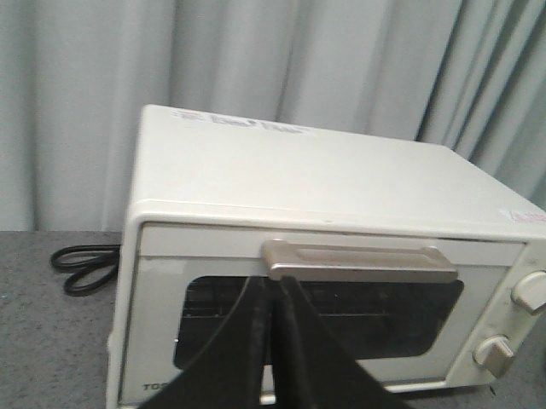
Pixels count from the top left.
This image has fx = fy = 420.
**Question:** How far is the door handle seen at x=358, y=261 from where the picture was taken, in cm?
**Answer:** It's 26.8 cm away.

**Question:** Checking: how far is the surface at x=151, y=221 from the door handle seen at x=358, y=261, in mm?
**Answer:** About 130 mm apart.

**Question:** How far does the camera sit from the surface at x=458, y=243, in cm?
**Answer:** It's 31.0 cm away.

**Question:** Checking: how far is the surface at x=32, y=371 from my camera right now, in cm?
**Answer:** It's 35.6 cm away.

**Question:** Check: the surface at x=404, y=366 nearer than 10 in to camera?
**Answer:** no

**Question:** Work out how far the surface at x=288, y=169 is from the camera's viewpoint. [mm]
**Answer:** About 335 mm.

